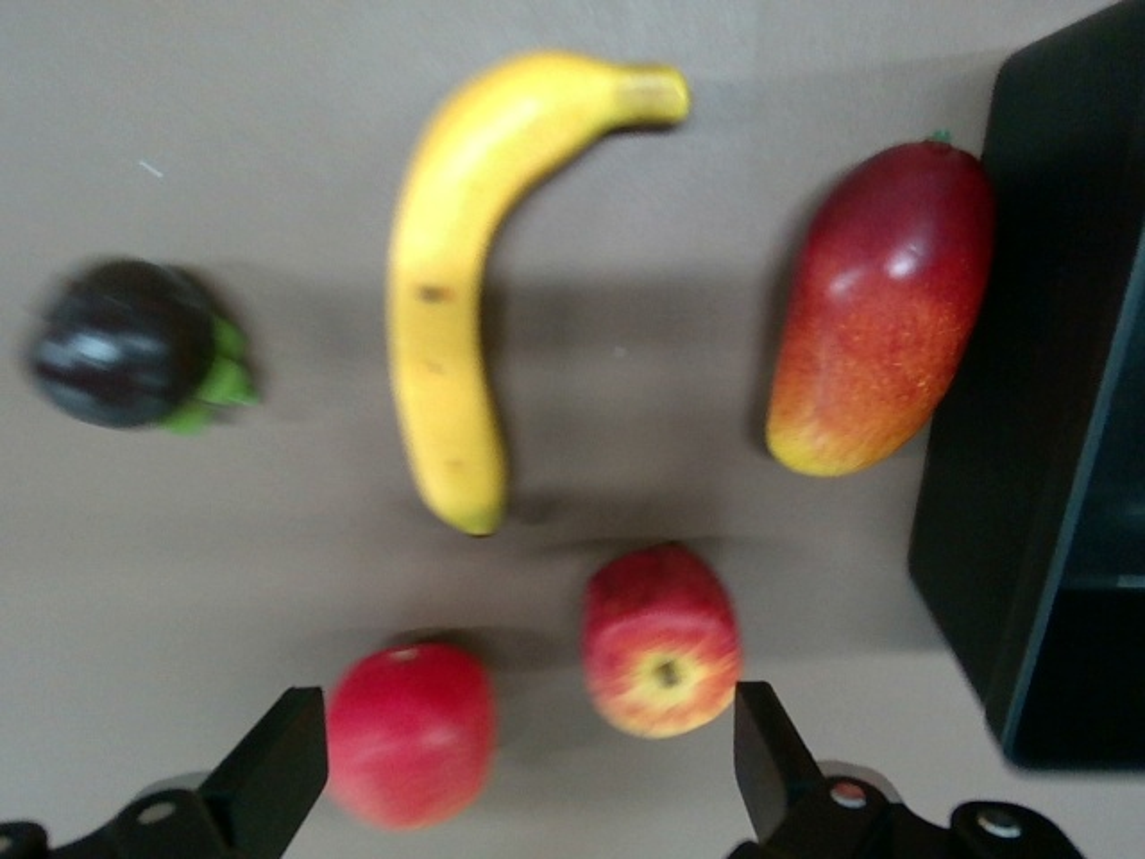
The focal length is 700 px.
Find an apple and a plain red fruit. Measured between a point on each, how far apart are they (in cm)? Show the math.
Apple: pixel (662, 654), depth ~ 26.4 cm
Plain red fruit: pixel (897, 255), depth ~ 21.4 cm
Offset across the image ~ 15.4 cm
Depth offset = 26.4 - 21.4 = 5.0 cm
Straight-line distance = sqrt(offset across the image**2 + depth offset**2) = sqrt(15.4**2 + 5.0**2) = 16.2 cm
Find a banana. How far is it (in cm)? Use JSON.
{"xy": [534, 111], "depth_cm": 22.1}
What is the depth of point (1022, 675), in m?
0.22
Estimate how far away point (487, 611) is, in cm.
33.0
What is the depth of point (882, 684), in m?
0.34
